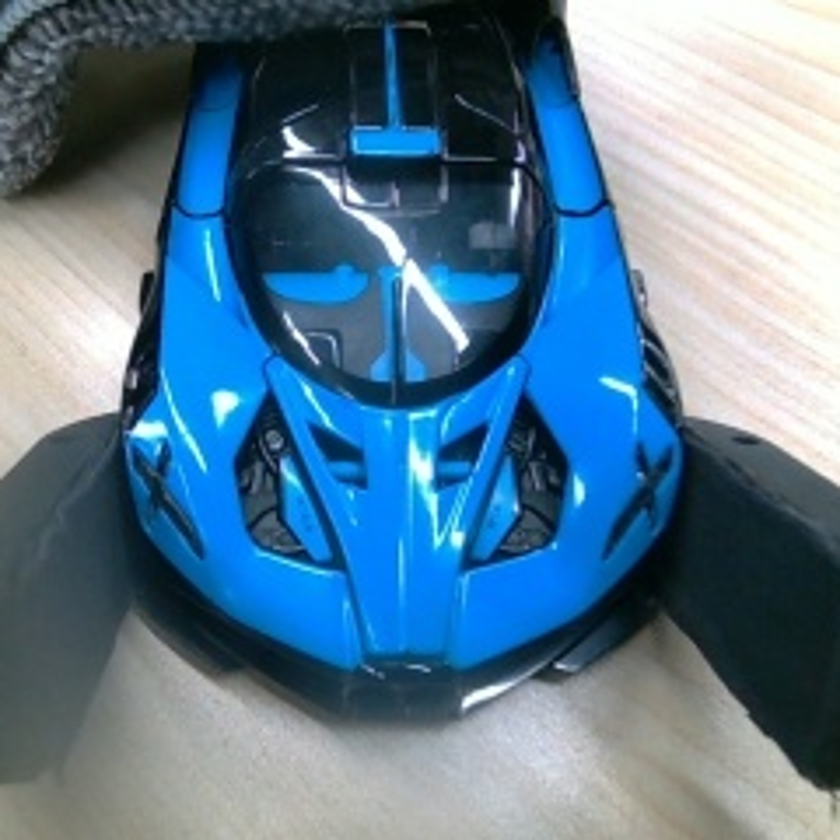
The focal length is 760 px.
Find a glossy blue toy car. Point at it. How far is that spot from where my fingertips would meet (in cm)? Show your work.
Where the fingertips would meet: pixel (384, 463), depth ~ 11.2 cm
Glossy blue toy car: pixel (404, 404), depth ~ 9.2 cm
Ahead = object depth - fingertip depth = 9.2 - 11.2 = -2.0 cm
Right of the fingertips ~ 0.1 cm
Down from the fingertips ~ -0.8 cm
Total distance = sqrt(ahead**2 + right**2 + down**2) = sqrt((-2.0)**2 + 0.1**2 + (-0.8)**2) = 2.2 cm
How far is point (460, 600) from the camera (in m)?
0.085
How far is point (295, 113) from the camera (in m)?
0.107
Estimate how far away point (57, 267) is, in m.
0.132
